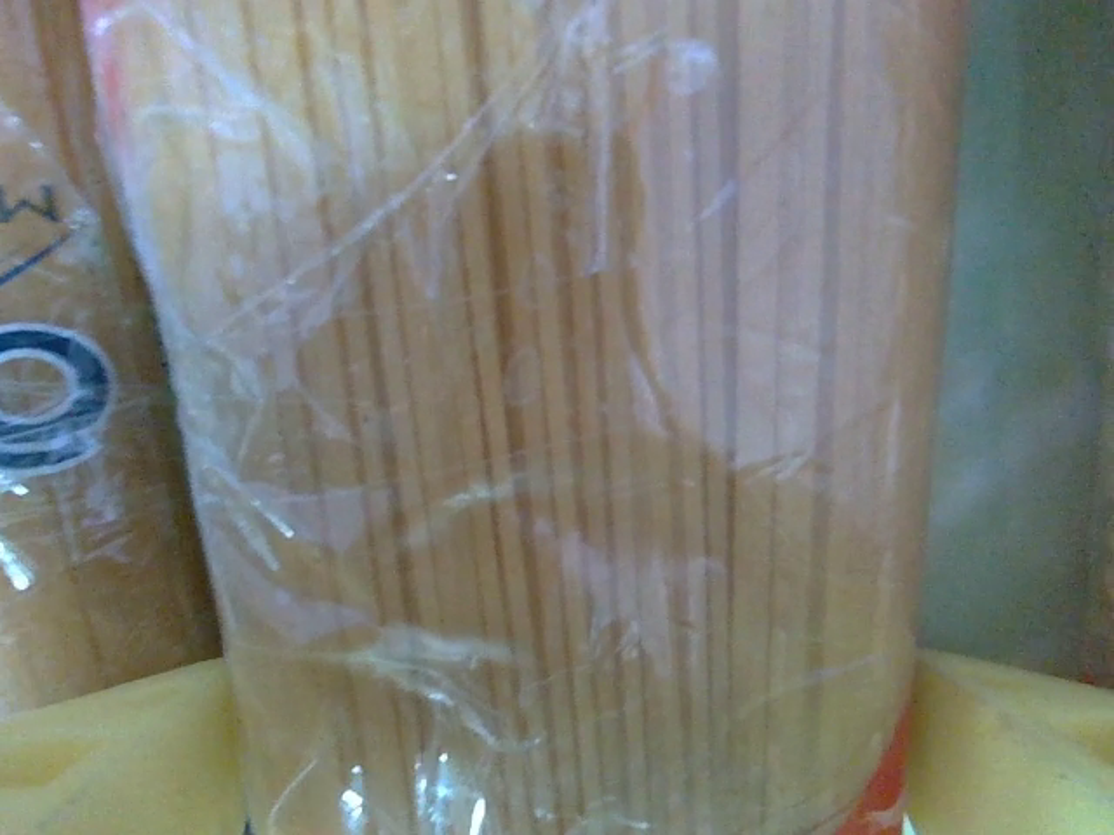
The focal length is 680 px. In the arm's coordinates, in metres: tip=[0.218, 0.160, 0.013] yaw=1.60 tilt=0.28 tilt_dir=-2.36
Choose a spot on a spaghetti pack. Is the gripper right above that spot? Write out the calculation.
Spaghetti pack: at (557, 437)
Spot straight below the gripper: (574, 683)
Error right in the picture: about 0.002 m
Error up in the picture: about 0.040 m
Picture right, in the arm's axes = (cos(yaw), sin(yaw)) = (cos(1.60), sin(1.60)) = (-0.029, 1.000)
Picture up, in the arm's axes = (-sin(yaw), cos(yaw)) = (-1.000, -0.029)
Move = error right * picture right + error up * picture up = 0.002 * (-0.029, 1.000) + 0.040 * (-1.000, -0.029) = (-0.040, 0.001) m
Goal = tip + move = (0.218, 0.160) + (-0.040, 0.001) = (0.178, 0.161) m
Distance to move = sqrt((-0.040)^2 + 0.001^2) = 0.040 m
Lined up (within 0.02 m)? 0.040 >= 0.02, so no
